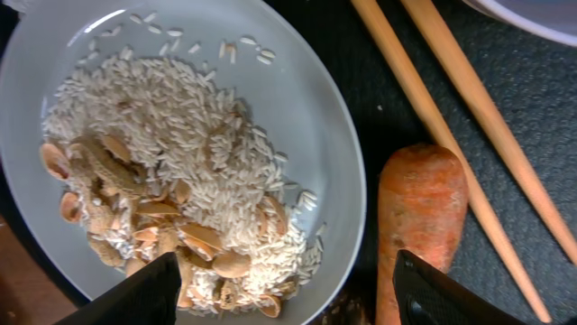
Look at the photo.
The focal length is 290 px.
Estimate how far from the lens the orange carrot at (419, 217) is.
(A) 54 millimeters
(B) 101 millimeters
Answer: (B)
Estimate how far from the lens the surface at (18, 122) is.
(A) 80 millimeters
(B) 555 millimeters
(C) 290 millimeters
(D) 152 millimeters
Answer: (D)
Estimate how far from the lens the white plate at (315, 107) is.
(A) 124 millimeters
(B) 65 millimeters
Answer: (A)
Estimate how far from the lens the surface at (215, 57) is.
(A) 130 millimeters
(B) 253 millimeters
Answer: (A)
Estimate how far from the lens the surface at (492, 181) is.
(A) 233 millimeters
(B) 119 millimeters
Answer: (B)
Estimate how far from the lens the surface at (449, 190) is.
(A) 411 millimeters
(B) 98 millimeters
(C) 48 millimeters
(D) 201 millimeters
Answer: (B)
